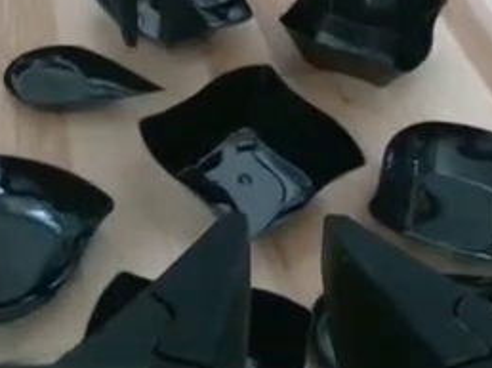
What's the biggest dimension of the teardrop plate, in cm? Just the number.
8.0
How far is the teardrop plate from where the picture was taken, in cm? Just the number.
36.6
